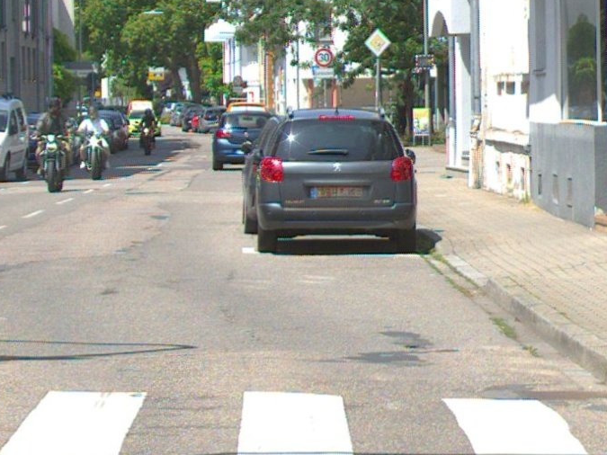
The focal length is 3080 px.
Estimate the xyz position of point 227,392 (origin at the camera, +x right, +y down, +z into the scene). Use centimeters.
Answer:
(-40, 87, 1641)

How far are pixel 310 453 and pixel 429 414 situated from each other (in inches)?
75.8

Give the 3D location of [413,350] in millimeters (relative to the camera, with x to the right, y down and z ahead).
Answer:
(710, 787, 19868)

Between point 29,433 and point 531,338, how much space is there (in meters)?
6.94

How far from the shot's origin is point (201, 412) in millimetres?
15323

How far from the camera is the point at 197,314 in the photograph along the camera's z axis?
884 inches

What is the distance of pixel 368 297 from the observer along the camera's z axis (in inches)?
984

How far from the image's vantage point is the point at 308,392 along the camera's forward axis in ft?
53.8

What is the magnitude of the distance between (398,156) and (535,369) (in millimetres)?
13632

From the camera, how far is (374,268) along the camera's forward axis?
29015mm

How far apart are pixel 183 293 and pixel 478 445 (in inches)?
435

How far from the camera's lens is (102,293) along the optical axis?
2468cm

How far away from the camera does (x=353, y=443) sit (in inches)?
550

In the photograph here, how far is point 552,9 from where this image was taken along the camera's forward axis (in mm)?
42714

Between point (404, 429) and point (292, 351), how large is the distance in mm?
4801

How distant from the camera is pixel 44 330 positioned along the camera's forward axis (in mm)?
20292

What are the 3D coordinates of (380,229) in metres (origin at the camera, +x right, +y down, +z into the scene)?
(0.81, 0.03, 32.49)

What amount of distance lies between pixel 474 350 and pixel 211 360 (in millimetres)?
2244
